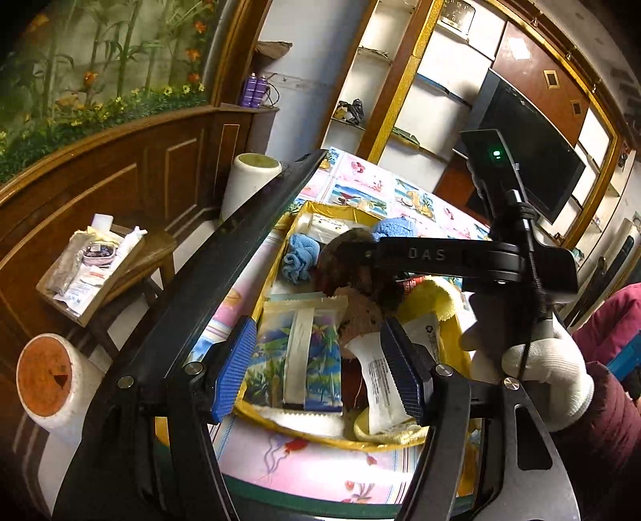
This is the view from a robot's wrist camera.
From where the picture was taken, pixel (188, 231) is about 1245mm away.
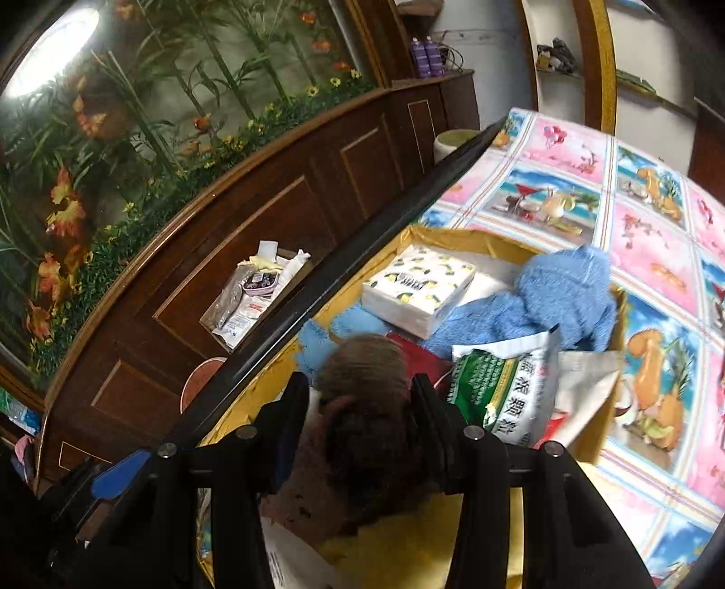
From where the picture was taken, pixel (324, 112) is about 825mm away.
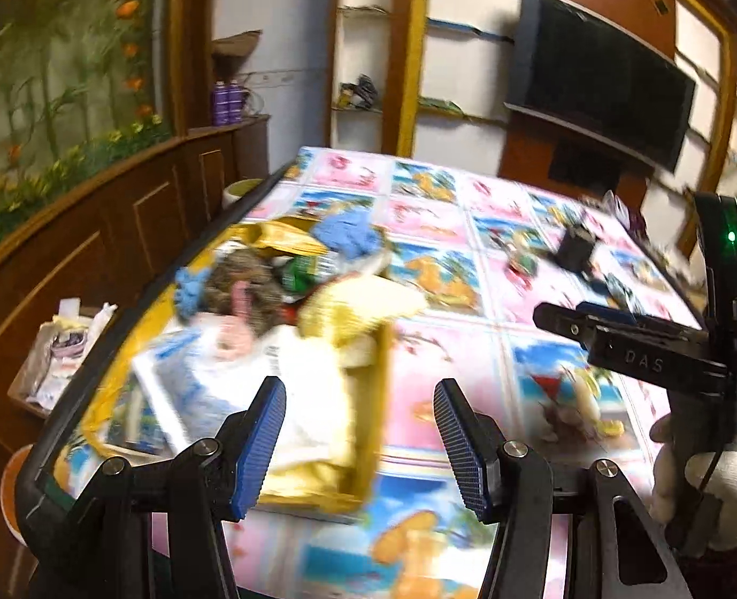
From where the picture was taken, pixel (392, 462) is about 193mm away.
